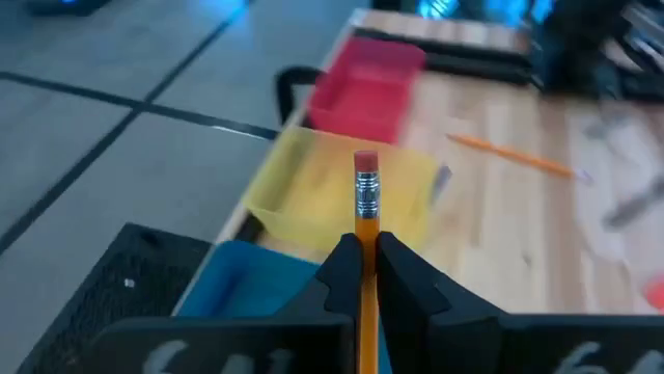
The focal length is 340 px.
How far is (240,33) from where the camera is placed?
2278mm

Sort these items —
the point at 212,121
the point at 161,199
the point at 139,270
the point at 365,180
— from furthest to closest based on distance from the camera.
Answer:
1. the point at 212,121
2. the point at 161,199
3. the point at 139,270
4. the point at 365,180

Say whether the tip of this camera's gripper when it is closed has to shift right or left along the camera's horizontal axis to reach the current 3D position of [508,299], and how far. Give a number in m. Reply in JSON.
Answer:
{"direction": "right", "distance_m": 0.170}

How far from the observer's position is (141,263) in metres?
0.677

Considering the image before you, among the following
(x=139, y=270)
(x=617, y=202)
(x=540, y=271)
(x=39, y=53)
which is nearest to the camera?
(x=540, y=271)

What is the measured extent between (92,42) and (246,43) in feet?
3.545

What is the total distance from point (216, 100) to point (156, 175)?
0.552m

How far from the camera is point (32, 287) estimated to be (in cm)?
123.9

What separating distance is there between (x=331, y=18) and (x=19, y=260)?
218.4 cm

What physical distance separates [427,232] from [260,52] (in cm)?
204.1

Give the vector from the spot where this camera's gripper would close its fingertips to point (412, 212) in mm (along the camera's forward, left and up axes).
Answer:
(301, -84, -8)

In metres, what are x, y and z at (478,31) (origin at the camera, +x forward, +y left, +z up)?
(0.642, -0.276, 0.305)

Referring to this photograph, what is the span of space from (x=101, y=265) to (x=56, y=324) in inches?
4.86

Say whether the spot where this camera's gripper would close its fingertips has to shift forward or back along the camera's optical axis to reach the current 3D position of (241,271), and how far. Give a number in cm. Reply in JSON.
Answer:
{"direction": "forward", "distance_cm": 24.9}

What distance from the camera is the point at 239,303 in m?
0.352

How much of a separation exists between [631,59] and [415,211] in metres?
0.465

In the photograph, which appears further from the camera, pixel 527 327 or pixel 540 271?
pixel 540 271

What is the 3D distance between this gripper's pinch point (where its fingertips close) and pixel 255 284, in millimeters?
286

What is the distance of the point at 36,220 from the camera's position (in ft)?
4.660

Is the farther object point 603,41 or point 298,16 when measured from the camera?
point 298,16

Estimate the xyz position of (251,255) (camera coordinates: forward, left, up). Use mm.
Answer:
(335, 84, -64)

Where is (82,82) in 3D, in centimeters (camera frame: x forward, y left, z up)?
(200.5, 152.6, 64.9)

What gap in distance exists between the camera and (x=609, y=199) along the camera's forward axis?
0.415 m

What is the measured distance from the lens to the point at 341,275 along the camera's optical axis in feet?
0.244

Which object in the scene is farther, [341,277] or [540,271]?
[540,271]

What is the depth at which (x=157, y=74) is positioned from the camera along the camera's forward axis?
2.020m

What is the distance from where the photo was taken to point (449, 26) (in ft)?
2.162
